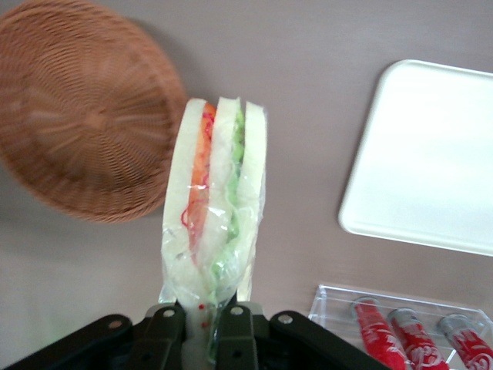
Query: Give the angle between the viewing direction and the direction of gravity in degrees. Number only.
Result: 22
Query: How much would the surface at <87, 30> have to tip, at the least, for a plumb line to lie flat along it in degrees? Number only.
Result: 30
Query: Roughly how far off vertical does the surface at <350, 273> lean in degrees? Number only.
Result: 90
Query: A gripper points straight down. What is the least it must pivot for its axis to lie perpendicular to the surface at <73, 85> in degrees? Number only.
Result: 5
